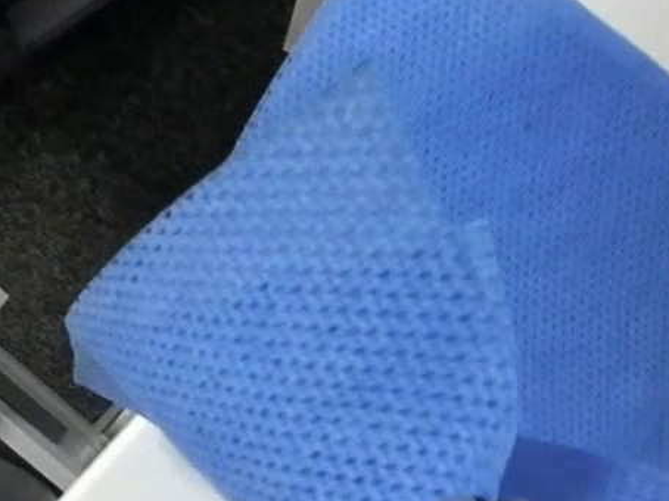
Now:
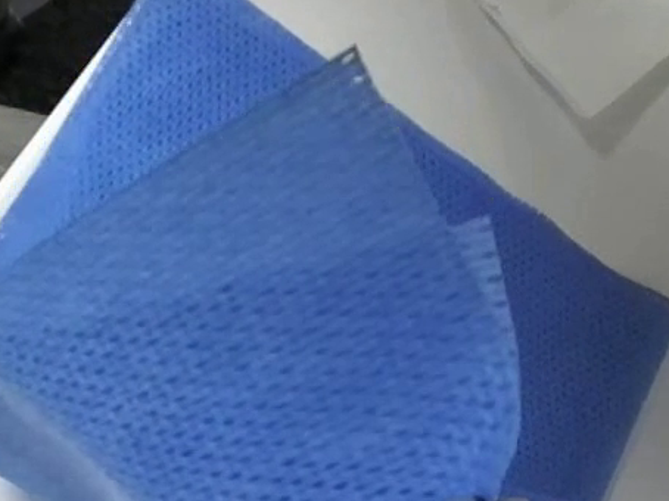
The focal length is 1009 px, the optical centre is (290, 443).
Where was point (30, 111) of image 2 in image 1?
out of view
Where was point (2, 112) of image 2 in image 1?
out of view
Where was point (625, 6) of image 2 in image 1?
out of view
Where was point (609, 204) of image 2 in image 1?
out of view
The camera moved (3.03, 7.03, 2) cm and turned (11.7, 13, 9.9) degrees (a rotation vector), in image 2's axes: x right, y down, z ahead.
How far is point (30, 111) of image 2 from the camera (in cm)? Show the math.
In image 1: out of view, so can't triangulate
Depth ≈ 123.3 cm
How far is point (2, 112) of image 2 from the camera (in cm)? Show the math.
In image 1: out of view, so can't triangulate
Depth ≈ 122.3 cm
